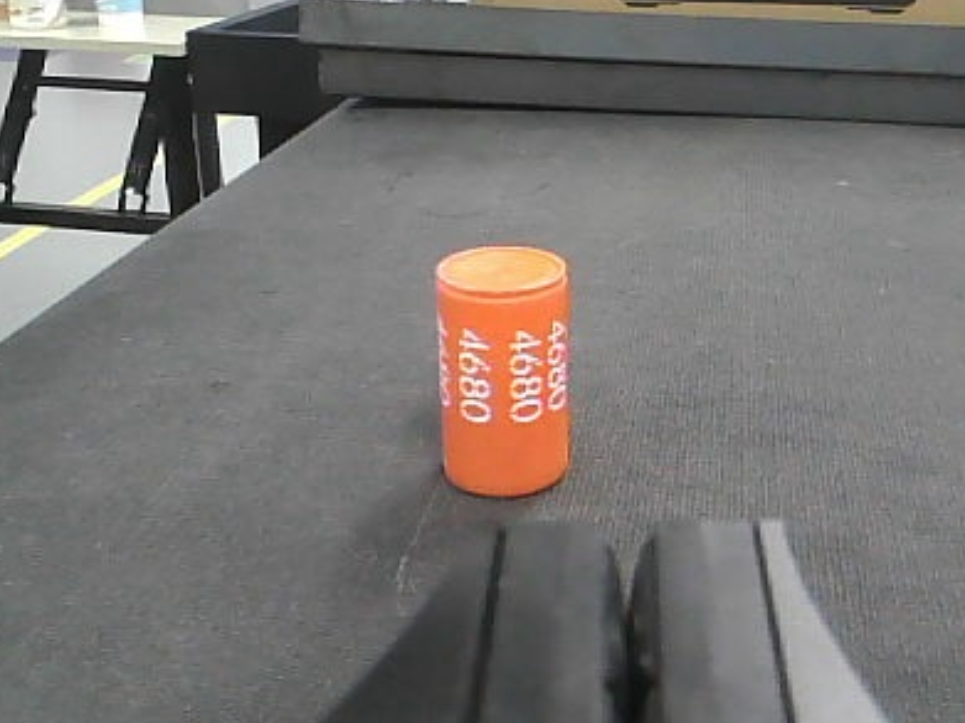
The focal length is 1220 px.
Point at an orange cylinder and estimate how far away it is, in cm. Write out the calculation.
Location: (504, 368)
Endpoints: (503, 247), (503, 497)
Size in pixels = 497 - 247 = 250 px
Actual size ≈ 8.9 cm
Distance = focal length × actual size / size in pixels = 1220 × 8.9 / 250 = 43.4 cm
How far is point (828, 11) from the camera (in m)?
0.959
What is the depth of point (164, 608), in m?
0.375
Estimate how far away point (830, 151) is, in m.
0.876
